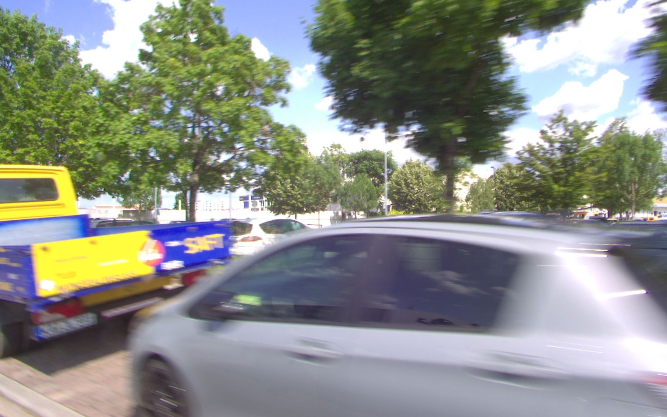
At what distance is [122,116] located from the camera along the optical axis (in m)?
12.1

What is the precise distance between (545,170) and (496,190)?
3582 cm

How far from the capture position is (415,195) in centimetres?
4330

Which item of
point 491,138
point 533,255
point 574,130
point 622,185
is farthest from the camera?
point 622,185

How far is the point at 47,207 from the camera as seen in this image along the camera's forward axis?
7.24 meters

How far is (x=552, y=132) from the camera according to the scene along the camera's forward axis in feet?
69.8

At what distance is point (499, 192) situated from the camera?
175 ft

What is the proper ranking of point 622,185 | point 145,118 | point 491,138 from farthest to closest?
1. point 622,185
2. point 145,118
3. point 491,138

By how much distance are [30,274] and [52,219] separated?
4207mm

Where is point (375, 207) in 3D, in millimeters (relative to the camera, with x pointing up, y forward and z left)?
(127, 52762, -5478)

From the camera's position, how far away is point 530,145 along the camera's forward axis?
21.0 metres

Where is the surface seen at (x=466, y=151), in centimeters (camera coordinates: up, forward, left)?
(115, 853, -282)

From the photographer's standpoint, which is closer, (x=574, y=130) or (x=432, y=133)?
(x=432, y=133)

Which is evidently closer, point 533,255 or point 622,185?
point 533,255

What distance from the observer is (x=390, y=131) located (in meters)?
8.56

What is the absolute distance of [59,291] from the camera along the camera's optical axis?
3790 millimetres

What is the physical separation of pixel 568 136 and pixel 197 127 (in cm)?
1790

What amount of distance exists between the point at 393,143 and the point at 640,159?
103 feet

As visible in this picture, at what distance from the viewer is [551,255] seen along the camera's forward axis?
1.56 m

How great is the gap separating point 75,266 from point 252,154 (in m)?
8.44

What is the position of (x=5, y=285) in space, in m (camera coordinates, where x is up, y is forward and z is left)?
(-0.70, 3.95, 3.06)

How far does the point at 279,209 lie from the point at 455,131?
1141 inches

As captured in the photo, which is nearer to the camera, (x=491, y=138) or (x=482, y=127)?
(x=482, y=127)
